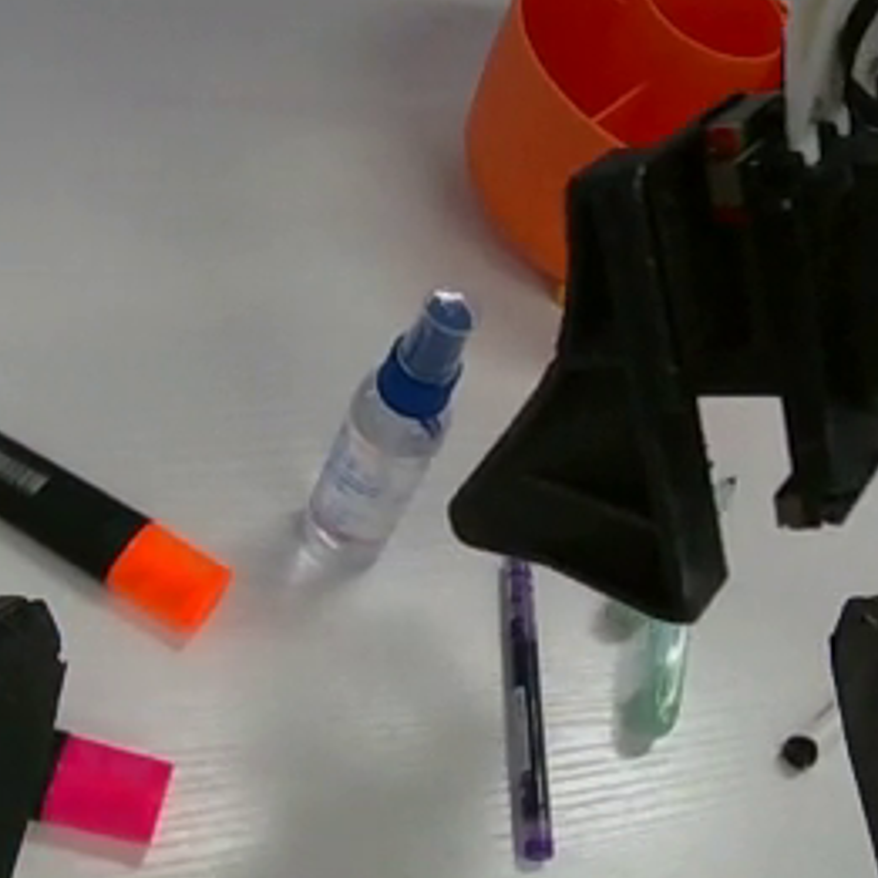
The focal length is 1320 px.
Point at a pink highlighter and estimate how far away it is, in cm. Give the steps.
Pixel: (105, 792)
Opposite edges: (94, 835), (118, 748)
Size in pixels = √((118 − 94)² + (835 − 748)²) = 90 px
Actual size ≈ 2.5 cm
Distance from the camera = focal length × actual size ÷ size in pixels = 1320 × 2.5 ÷ 90 = 36.7 cm
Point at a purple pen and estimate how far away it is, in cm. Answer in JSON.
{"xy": [533, 701], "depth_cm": 44.7}
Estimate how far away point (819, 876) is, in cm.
45.4
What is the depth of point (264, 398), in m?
0.483
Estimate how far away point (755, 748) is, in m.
0.473
